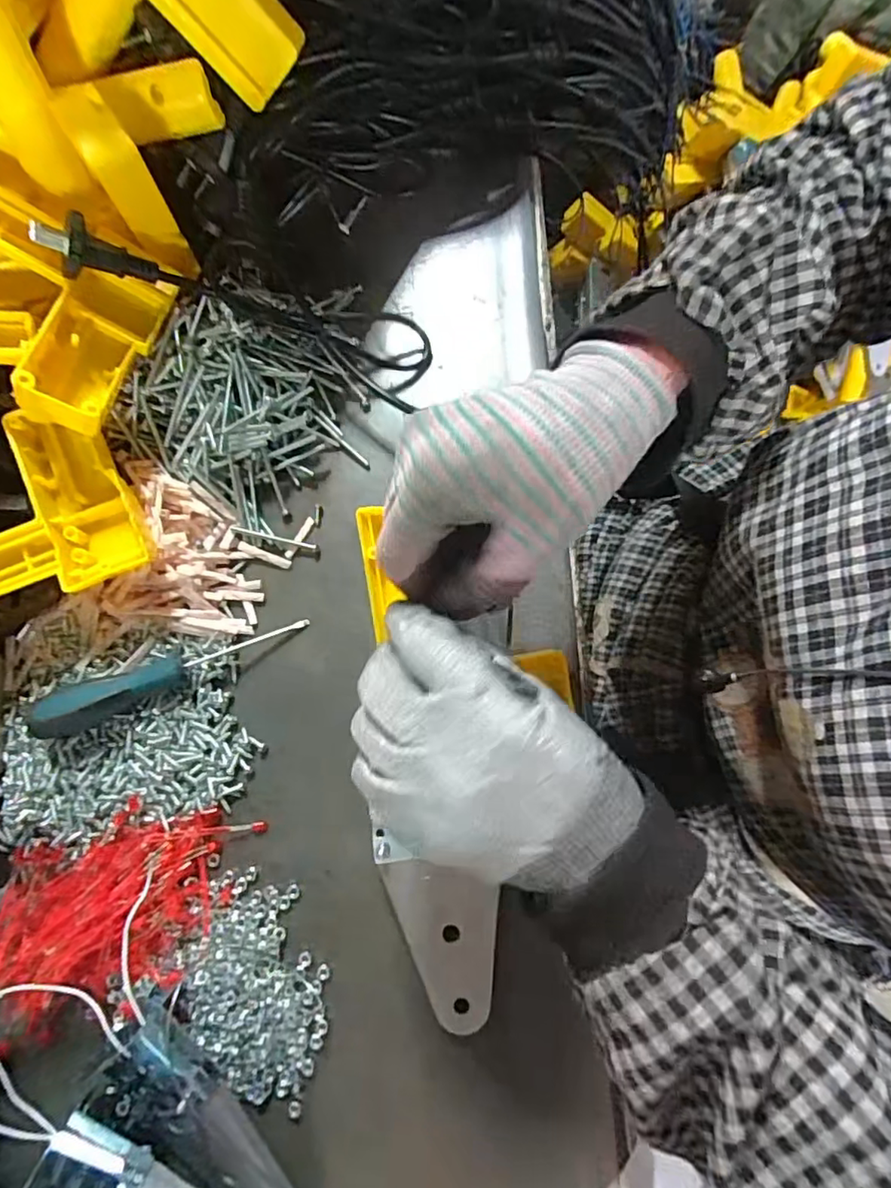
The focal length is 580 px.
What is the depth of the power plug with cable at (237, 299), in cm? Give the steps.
Edges: (32, 220), (420, 375)
Physical size parallel to the image plane ≈ 25.8 cm
Apparent size = √((420 − 32)² + (375 − 220)²) = 418 px
Depth = focal length × physical size / apparent size = 580 × 25.8 / 418 = 35.8 cm
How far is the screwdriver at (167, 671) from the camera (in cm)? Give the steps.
Edges: (29, 735), (306, 620)
Physical size parallel to the image plane ≈ 17.9 cm
Apparent size = √((306 − 29)² + (735 − 620)²) = 300 px
Depth = focal length × physical size / apparent size = 580 × 17.9 / 300 = 34.6 cm
